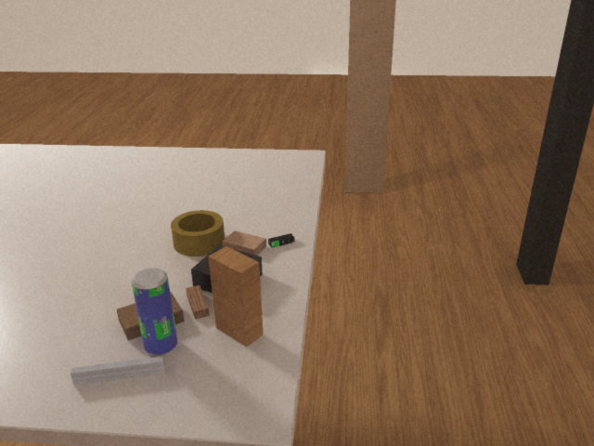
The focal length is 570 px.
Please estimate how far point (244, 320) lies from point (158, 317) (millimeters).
130
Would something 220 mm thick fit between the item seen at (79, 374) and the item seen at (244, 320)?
no
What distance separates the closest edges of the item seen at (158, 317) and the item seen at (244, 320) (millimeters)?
66
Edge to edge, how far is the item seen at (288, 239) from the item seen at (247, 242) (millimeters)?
7
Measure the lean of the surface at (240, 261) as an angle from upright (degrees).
90
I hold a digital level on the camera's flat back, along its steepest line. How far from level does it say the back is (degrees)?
60
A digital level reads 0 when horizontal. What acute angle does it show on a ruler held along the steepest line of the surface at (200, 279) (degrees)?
90
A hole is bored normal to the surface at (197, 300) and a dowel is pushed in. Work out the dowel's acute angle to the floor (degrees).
90
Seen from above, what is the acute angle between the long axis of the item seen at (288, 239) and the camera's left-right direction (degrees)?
24
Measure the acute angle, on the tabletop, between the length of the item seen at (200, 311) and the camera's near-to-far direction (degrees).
20
